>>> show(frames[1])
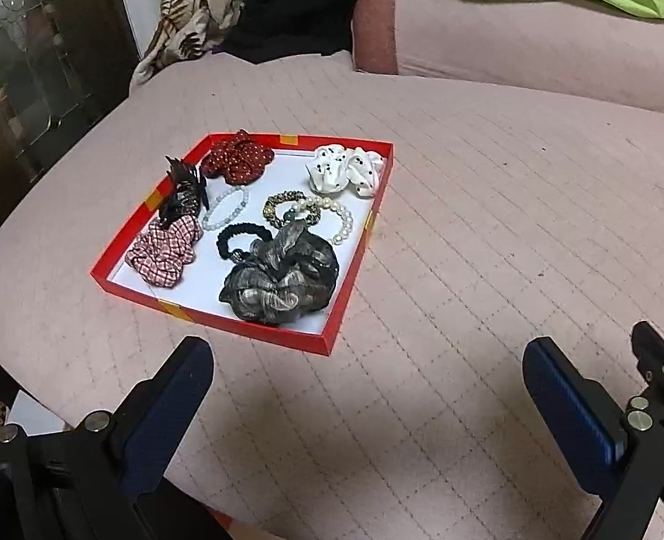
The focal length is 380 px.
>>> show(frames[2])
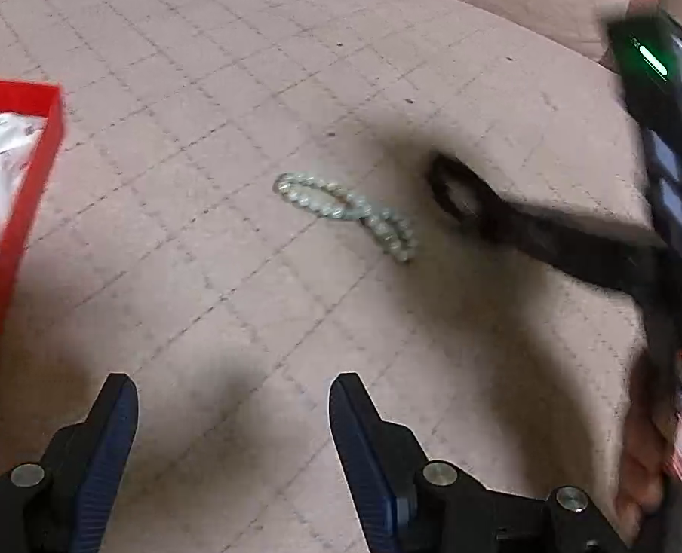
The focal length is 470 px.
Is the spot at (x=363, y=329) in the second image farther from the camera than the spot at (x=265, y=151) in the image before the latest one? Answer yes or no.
No
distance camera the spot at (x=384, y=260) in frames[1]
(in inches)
About 13.5 in
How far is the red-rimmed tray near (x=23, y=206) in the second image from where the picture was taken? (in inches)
About 5.7 in
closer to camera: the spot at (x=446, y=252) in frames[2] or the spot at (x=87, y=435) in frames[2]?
The spot at (x=87, y=435) in frames[2]
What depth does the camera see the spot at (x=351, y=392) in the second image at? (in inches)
About 4.0 in
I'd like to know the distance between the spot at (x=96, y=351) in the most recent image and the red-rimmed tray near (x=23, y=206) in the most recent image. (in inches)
About 2.5 in
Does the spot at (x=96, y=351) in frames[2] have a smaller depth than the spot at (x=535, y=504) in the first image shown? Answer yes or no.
Yes
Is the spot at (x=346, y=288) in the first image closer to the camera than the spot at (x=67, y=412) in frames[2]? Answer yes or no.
No
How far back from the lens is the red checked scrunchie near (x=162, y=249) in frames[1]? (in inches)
About 13.4 in
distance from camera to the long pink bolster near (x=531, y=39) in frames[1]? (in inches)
About 20.2 in
